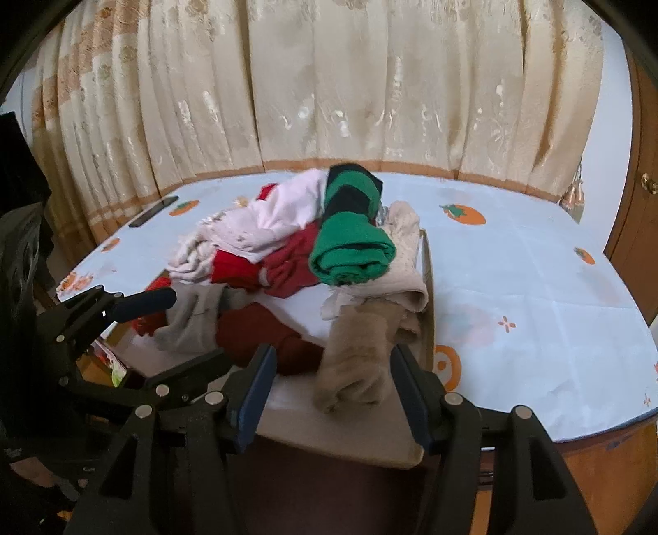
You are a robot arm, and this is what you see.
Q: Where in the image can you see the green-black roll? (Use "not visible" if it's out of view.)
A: (350,235)
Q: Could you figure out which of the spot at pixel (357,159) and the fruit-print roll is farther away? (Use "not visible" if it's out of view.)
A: not visible
